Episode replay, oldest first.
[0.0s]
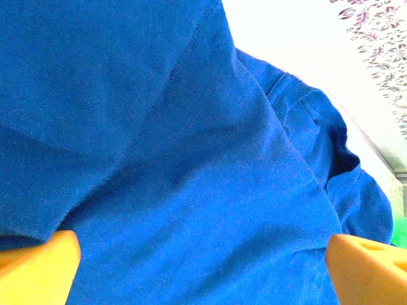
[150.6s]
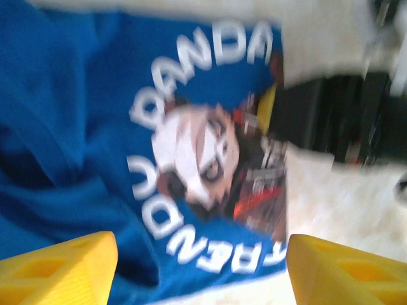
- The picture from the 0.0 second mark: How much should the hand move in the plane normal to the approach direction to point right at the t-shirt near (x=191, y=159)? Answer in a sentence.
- For a straight-on approach to the t-shirt near (x=191, y=159), shift the end effector 0.6 cm left and 0.4 cm up.
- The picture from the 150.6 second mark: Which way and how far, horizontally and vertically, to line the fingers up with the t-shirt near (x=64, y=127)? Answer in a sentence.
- To point right at the t-shirt near (x=64, y=127), I need to shift 8.9 cm left and 1.7 cm up.
